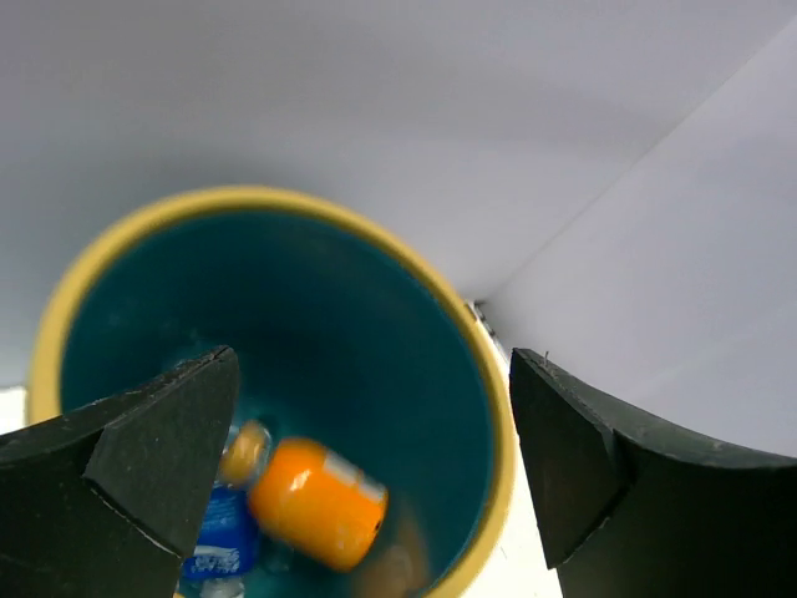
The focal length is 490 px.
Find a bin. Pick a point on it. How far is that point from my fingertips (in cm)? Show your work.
Where the fingertips would meet: at (371, 358), depth: about 14.9 cm
Bin: at (364, 354), depth: about 37.8 cm
Forward = object depth - fingertip depth = 37.8 - 14.9 = 22.9 cm
Right of the fingertips: about -1.4 cm
Down from the fingertips: about 2.2 cm
Distance = sqrt(forward^2 + right^2 + down^2) = sqrt(22.9^2 + (-1.4)^2 + 2.2^2) = 23.0 cm
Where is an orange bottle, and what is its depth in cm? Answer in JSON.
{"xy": [311, 498], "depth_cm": 27.8}
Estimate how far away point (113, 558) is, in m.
0.08
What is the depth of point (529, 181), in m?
0.55
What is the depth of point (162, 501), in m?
0.10
